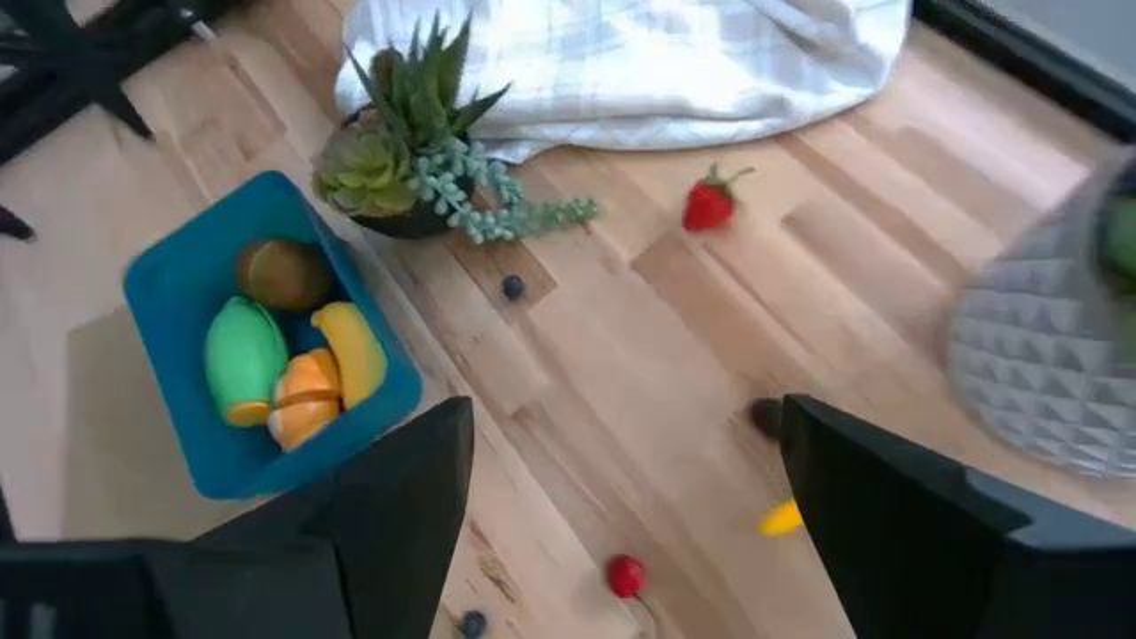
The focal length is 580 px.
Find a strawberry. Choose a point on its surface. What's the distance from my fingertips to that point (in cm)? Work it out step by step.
Where the fingertips would meet: at (636, 421), depth ≈ 10.9 cm
Strawberry: at (709, 206), depth ≈ 36.7 cm
Forward = object depth − fingertip depth = 36.7 − 10.9 = 25.8 cm
Right of the fingertips ≈ 7.1 cm
Down from the fingertips ≈ -9.3 cm
Distance = √(forward² + right² + down²) = √(25.8² + 7.1² + (-9.3)²) = 28.3 cm
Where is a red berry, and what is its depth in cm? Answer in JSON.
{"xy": [623, 574], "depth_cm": 31.4}
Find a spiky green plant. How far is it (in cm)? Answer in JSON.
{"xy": [418, 142], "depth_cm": 35.4}
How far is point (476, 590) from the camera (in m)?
0.335
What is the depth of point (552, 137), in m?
0.412
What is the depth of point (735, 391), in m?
0.346
